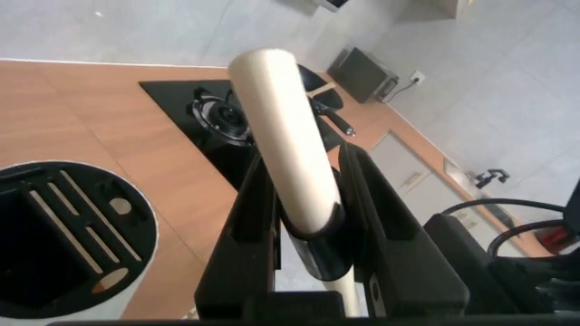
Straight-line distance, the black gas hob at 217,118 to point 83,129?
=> 32.5 centimetres
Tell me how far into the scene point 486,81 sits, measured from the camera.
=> 160.4 centimetres
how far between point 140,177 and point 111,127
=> 13.1 centimetres
